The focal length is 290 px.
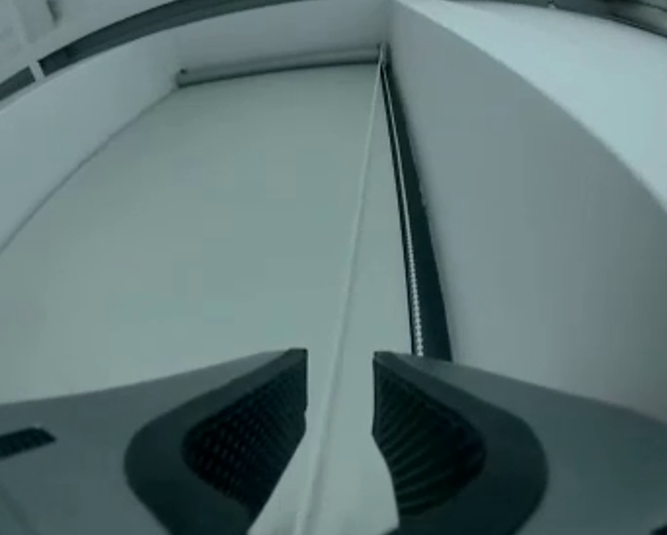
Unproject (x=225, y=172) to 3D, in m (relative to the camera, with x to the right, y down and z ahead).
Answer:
(-0.186, -0.156, 0.465)

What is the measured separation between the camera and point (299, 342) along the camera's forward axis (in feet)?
0.940

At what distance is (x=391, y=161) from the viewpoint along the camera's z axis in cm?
44.8

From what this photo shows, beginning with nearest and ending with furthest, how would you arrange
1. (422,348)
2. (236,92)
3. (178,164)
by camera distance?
(422,348) → (178,164) → (236,92)

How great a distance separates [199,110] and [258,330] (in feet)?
2.140

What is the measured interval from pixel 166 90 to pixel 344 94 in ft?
2.060

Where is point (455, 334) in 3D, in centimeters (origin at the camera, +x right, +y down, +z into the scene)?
(11.2, 6.5, 26.8)

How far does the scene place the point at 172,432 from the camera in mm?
56

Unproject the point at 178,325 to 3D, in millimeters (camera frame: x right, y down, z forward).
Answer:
(-165, 67, 302)

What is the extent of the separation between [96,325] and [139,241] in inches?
5.30

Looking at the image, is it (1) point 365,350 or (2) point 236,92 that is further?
(2) point 236,92

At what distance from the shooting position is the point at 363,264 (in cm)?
33.5

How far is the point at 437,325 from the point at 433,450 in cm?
22.6

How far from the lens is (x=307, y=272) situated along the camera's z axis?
33.3 cm

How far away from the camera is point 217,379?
83mm

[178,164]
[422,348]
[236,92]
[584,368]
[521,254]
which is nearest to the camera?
[584,368]

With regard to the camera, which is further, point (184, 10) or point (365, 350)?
point (184, 10)

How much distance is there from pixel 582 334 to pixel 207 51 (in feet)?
3.951

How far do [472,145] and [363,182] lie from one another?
0.233 metres

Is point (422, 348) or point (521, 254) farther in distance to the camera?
point (422, 348)

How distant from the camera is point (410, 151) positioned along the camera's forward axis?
0.464 meters

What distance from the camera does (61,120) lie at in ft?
1.519

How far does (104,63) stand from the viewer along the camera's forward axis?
1.736 ft
